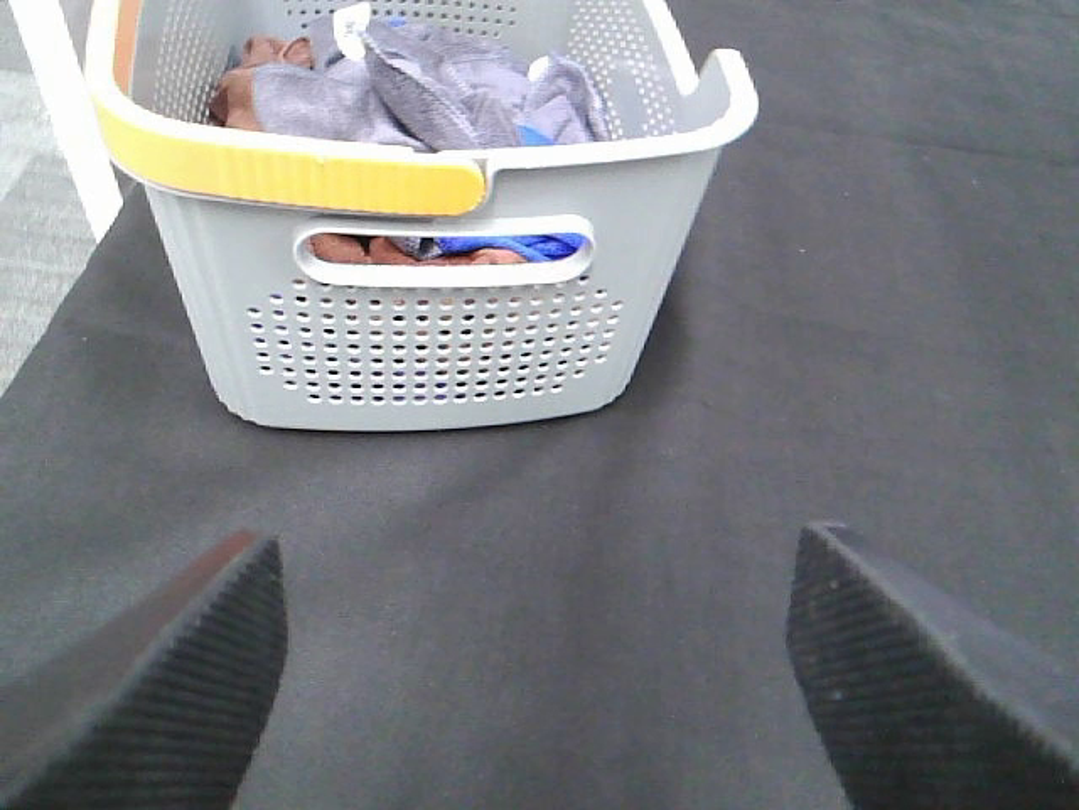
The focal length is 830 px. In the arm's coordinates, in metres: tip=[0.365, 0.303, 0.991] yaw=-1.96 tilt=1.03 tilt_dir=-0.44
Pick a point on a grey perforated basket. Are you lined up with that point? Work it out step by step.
Grey perforated basket: pixel (457, 338)
Going straight down, the gripper lands: below the image
Gap right in the image: about -0.016 m
Gap up in the image: about 0.198 m
Image right, in the arm's axes = (cos(yaw), sin(yaw)) = (cos(-1.96), sin(-1.96)) = (-0.379, -0.925)
Image up, in the arm's axes = (-sin(yaw), cos(yaw)) = (0.925, -0.379)
Move = gap right * image right + gap up * image up = -0.016 * (-0.379, -0.925) + 0.198 * (0.925, -0.379) = (0.189, -0.060) m
Goal = tip + move = (0.365, 0.303) + (0.189, -0.060) = (0.554, 0.243) m
Distance to move = sqrt(0.189^2 + (-0.060)^2) = 0.198 m
Lined up (within 0.02 m)? 0.198 >= 0.02, so no
